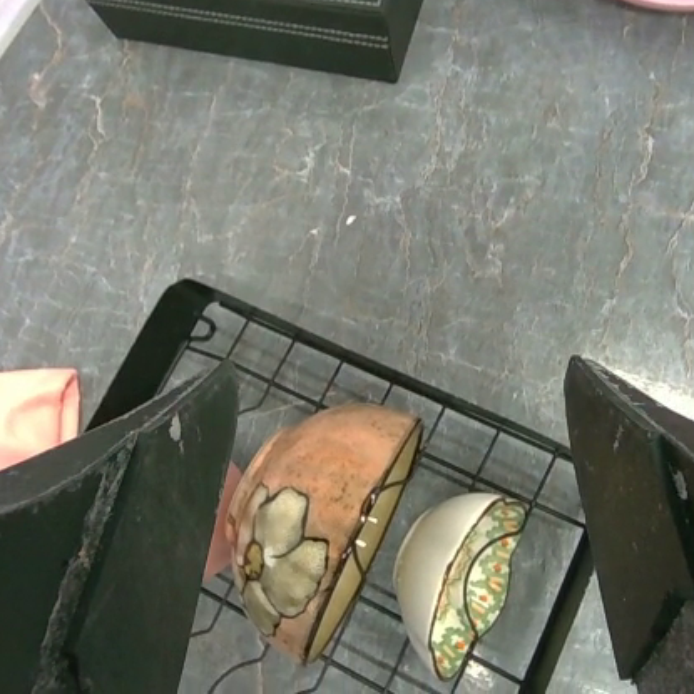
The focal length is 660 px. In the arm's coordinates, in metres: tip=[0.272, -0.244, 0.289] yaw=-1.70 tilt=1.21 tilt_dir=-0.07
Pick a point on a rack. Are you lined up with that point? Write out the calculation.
Rack: pixel (295, 375)
Spot straight below the gripper: (477, 463)
Error right in the image ≈ -0.119 m
Error up in the image ≈ 0.059 m
Image right, in the arm's axes = (cos(yaw), sin(yaw)) = (cos(-1.70), sin(-1.70)) = (-0.129, -0.992)
Image up, in the arm's axes = (-sin(yaw), cos(yaw)) = (0.992, -0.129)
Move = error right * image right + error up * image up = -0.119 * (-0.129, -0.992) + 0.059 * (0.992, -0.129) = (0.074, 0.110) m
Goal = tip + move = (0.272, -0.244) + (0.074, 0.110) = (0.346, -0.134) m
Length of the move = sqrt(0.074^2 + 0.110^2) = 0.133 m
Lined up (within 0.02 m)? 0.133 >= 0.02, so no
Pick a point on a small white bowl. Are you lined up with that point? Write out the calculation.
Small white bowl: pixel (452, 567)
Spot straight below the gripper: (477, 463)
Error right in the image ≈ -0.008 m
Error up in the image ≈ -0.054 m
Image right, in the arm's axes = (cos(yaw), sin(yaw)) = (cos(-1.70), sin(-1.70)) = (-0.129, -0.992)
Image up, in the arm's axes = (-sin(yaw), cos(yaw)) = (0.992, -0.129)
Move = error right * image right + error up * image up = -0.008 * (-0.129, -0.992) + (-0.054) * (0.992, -0.129) = (-0.053, 0.015) m
Goal = tip + move = (0.272, -0.244) + (-0.053, 0.015) = (0.219, -0.229) m
Length of the move = sqrt((-0.053)^2 + 0.015^2) = 0.055 m
Lined up (within 0.02 m)? 0.055 >= 0.02, so no
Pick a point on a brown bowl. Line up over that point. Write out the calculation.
Brown bowl: pixel (318, 494)
Spot straight below the gripper: (477, 463)
Error right in the image ≈ -0.061 m
Error up in the image ≈ -0.022 m
Image right, in the arm's axes = (cos(yaw), sin(yaw)) = (cos(-1.70), sin(-1.70)) = (-0.129, -0.992)
Image up, in the arm's axes = (-sin(yaw), cos(yaw)) = (0.992, -0.129)
Move = error right * image right + error up * image up = -0.061 * (-0.129, -0.992) + (-0.022) * (0.992, -0.129) = (-0.014, 0.063) m
Goal = tip + move = (0.272, -0.244) + (-0.014, 0.063) = (0.258, -0.181) m
Length of the move = sqrt((-0.014)^2 + 0.063^2) = 0.065 m
Lined up before moving (within 0.02 m)? 0.065 >= 0.02, so no
